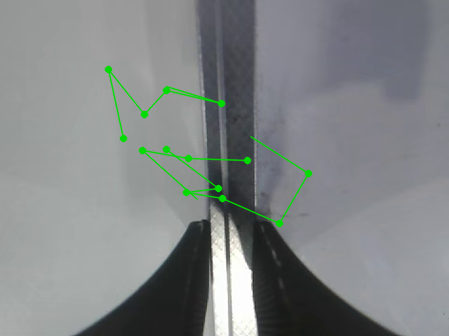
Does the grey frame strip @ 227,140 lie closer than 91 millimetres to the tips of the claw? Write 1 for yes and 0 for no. 1
